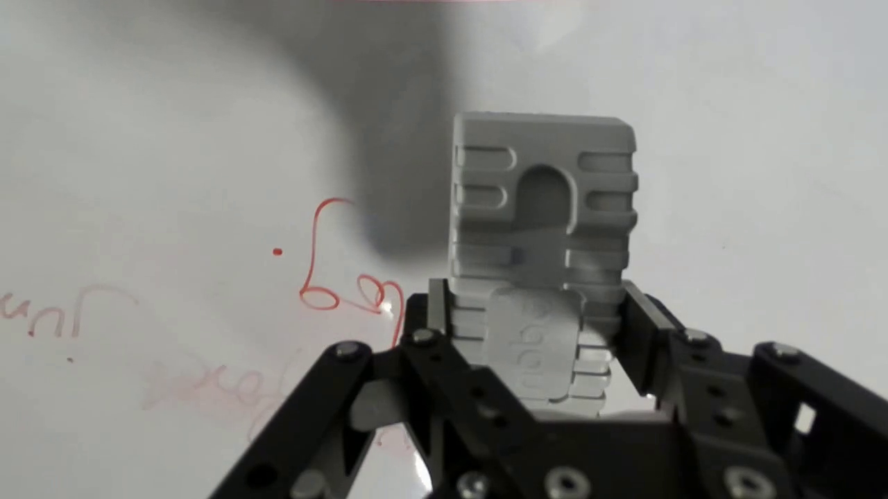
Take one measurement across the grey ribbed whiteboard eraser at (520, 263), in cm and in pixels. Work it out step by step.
Physical span ≈ 5.5 cm
Edges: (449, 260), (624, 268)
Span in pixels = √((624 - 449)² + (268 - 260)²) = 175 px
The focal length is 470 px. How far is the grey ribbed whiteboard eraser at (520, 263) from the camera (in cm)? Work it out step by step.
Depth = focal length × physical span / span in pixels = 470 × 5.5 / 175 = 14.8 cm
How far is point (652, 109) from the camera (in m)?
0.30
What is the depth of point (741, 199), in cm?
33.0
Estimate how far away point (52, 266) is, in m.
0.27
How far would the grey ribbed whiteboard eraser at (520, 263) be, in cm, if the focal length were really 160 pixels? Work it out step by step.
Depth = focal length × physical span / span in pixels = 160 × 5.5 / 175 = 5.0 cm
